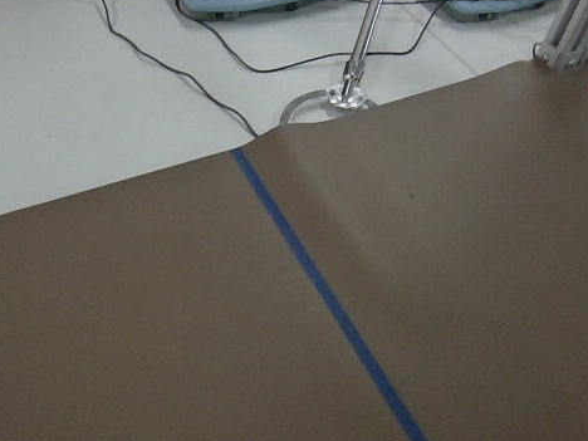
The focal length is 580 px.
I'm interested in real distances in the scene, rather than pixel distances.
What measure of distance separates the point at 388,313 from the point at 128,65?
1.684 feet

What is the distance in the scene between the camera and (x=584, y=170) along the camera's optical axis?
55.5 cm

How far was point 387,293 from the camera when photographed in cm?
45.4

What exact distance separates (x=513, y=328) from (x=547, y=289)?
0.166ft

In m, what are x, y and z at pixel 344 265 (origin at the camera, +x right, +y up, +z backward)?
(0.041, -0.036, -0.467)

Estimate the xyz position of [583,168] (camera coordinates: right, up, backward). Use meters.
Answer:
(0.272, 0.048, -0.556)

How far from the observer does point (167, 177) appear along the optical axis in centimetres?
51.1

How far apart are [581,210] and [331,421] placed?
30.1cm

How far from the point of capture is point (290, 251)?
0.471 metres

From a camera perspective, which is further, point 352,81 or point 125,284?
point 352,81

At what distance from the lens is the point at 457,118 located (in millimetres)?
588

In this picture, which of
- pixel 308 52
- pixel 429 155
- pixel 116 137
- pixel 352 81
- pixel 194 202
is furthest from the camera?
pixel 308 52

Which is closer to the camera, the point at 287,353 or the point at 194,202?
the point at 287,353

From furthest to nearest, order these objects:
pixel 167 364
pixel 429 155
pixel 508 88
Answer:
pixel 508 88
pixel 429 155
pixel 167 364

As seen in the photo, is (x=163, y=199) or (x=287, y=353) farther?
(x=163, y=199)

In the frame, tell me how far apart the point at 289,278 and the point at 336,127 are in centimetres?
18.1

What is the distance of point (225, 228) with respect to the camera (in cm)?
48.2

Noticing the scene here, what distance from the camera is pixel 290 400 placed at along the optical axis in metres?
0.394

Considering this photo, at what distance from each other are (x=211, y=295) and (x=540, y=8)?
758 millimetres

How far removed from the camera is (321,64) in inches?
31.41

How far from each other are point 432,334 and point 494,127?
0.820ft

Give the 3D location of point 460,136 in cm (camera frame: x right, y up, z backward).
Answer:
(16.1, 8.2, -57.2)

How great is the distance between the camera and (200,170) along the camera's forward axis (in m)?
0.520
